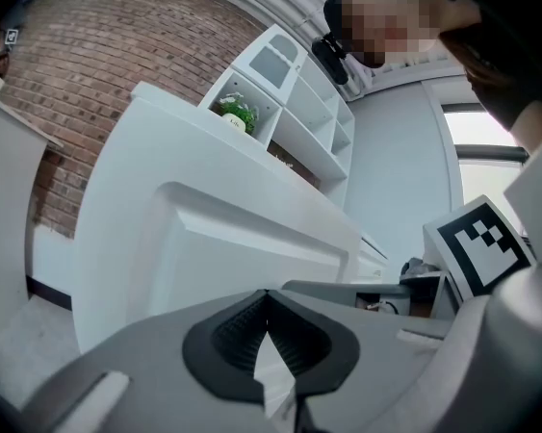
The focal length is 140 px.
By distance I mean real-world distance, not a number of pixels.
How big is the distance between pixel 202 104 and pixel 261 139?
28.3 cm

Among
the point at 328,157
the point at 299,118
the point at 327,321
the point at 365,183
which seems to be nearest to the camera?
the point at 327,321

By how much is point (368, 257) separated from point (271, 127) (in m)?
0.613

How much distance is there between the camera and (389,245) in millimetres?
975

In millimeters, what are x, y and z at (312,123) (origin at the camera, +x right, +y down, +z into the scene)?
(324, -723, 1008)

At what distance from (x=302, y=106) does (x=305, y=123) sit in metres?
0.165

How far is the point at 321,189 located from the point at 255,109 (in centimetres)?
83.2

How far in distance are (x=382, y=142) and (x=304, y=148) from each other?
1.054 m

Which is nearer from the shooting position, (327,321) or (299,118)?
(327,321)

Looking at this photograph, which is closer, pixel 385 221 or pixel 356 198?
pixel 385 221

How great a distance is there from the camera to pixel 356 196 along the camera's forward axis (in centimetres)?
131.2

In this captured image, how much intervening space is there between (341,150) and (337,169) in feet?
0.928

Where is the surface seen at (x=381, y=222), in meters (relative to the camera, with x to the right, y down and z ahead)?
(0.941, 0.048, 1.073)

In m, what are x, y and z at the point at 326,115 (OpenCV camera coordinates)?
(0.402, -0.722, 0.896)

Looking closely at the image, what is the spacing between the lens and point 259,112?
642 millimetres

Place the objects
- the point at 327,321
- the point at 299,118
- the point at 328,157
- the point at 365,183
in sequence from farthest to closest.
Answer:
1. the point at 365,183
2. the point at 299,118
3. the point at 328,157
4. the point at 327,321

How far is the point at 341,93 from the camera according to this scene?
5.120ft

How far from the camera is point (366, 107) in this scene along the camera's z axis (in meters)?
1.451

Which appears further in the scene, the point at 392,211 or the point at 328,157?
the point at 392,211

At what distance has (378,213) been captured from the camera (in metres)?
1.115

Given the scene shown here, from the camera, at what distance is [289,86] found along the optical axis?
597 millimetres

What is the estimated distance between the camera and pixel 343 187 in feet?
3.390

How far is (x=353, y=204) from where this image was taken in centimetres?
131.6
